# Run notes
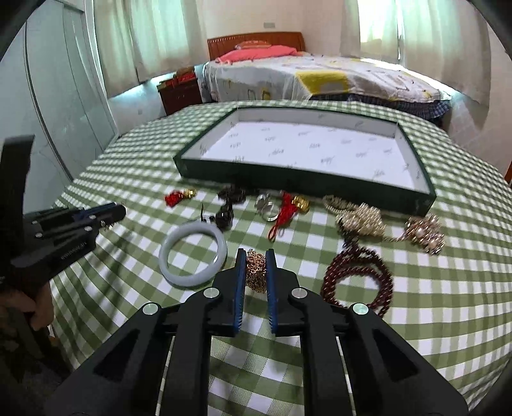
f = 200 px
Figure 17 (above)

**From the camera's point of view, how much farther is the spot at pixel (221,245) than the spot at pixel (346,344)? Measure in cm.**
Approx. 12cm

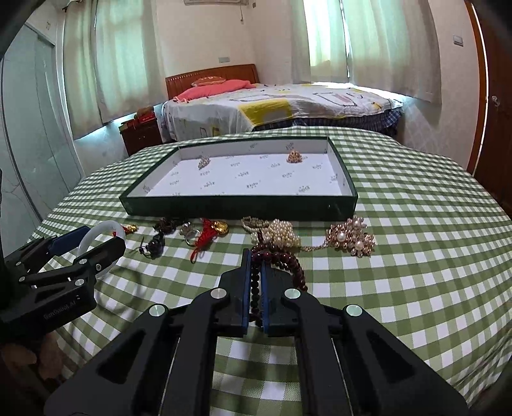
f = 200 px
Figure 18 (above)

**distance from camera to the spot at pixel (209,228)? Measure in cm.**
Approx. 22cm

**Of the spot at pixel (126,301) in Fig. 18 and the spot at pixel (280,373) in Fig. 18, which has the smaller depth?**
The spot at pixel (280,373) in Fig. 18

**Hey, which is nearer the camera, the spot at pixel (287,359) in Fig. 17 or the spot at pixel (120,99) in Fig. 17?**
The spot at pixel (287,359) in Fig. 17

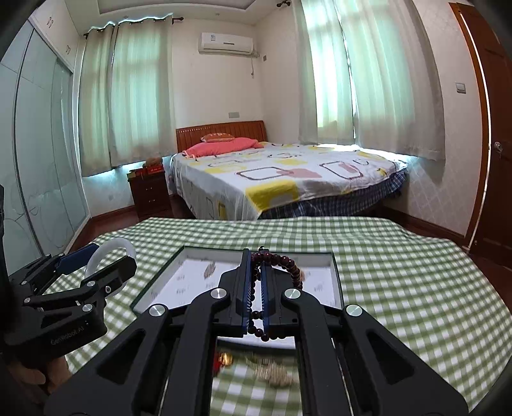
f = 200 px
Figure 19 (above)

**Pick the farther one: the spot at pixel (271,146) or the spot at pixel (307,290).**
The spot at pixel (271,146)

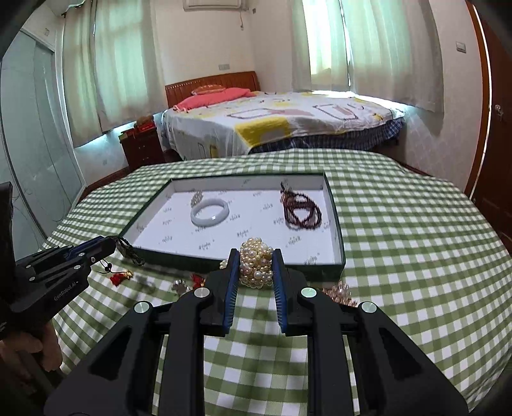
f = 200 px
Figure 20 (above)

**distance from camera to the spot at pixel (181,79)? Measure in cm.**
Approx. 208cm

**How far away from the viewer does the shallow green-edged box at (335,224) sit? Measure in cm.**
Approx. 25cm

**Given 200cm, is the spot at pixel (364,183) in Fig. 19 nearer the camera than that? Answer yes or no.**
Yes

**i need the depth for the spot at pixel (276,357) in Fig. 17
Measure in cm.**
Approx. 11cm

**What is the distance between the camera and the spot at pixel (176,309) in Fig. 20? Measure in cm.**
Approx. 7cm

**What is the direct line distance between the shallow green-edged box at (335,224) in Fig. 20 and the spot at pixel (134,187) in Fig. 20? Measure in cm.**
Approx. 53cm

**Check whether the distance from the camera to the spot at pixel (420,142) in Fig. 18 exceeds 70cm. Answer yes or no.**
Yes

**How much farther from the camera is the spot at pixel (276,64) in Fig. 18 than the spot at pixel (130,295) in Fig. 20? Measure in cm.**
193cm

